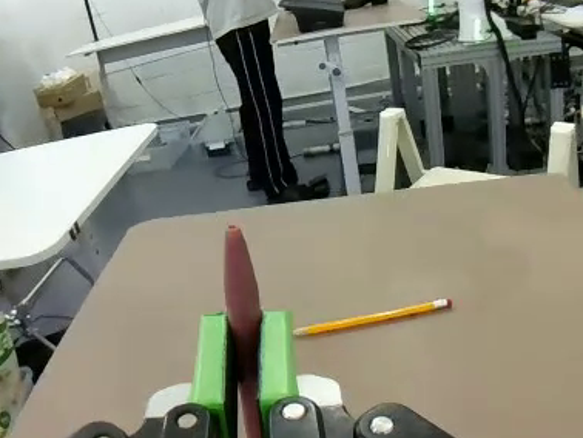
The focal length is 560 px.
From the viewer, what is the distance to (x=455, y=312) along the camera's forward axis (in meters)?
0.500

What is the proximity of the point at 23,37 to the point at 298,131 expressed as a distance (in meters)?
2.258

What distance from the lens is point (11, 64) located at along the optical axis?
12.863 feet

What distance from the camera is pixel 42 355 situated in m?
1.821

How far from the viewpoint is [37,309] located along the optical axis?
2.199 metres

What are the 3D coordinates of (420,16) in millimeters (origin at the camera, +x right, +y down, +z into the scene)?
(538, -822, 2150)

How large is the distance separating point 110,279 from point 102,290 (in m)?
0.023

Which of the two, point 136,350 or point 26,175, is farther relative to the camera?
point 26,175

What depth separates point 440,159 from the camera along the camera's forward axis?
223.0 cm

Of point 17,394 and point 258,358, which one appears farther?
point 17,394

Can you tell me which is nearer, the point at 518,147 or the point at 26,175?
the point at 26,175

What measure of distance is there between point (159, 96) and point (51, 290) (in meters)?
2.208

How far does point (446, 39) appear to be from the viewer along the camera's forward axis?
86.22 inches

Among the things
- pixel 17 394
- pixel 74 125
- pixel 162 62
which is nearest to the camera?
pixel 17 394

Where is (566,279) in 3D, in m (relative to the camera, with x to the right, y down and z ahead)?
(0.272, 0.061, 0.506)

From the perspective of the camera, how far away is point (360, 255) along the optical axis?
611 mm

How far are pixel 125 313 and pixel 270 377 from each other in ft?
1.596

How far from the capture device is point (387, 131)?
3.952ft

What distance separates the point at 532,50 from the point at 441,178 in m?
1.148

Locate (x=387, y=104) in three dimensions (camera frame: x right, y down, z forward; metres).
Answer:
(0.688, -0.806, 3.866)

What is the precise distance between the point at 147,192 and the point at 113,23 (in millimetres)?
1453

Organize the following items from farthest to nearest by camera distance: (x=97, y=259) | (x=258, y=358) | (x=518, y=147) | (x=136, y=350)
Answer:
(x=518, y=147)
(x=97, y=259)
(x=136, y=350)
(x=258, y=358)

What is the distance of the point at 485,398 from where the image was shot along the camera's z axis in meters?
0.401
